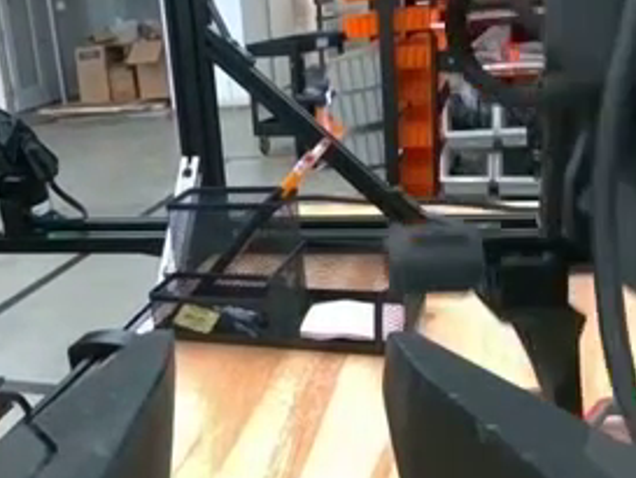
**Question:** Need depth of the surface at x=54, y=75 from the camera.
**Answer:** About 490 cm.

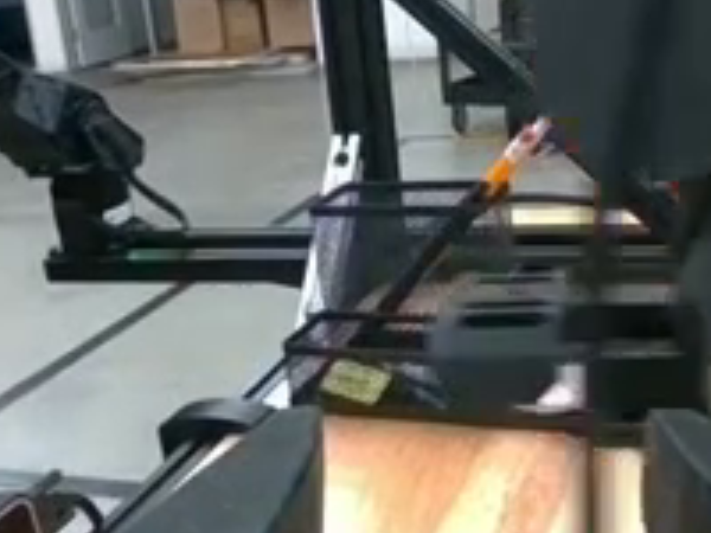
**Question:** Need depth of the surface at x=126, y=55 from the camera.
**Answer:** About 517 cm.

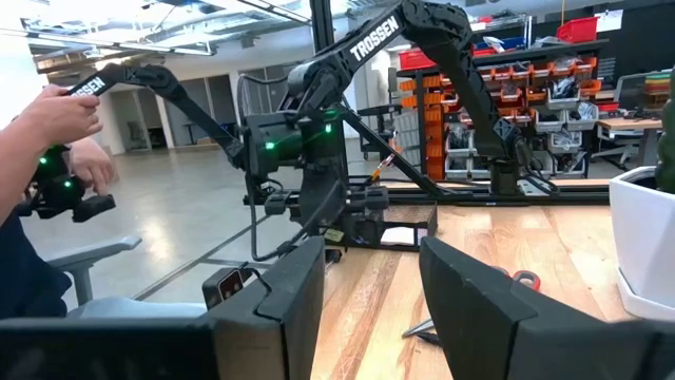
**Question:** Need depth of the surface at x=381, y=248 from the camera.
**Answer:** About 58 cm.

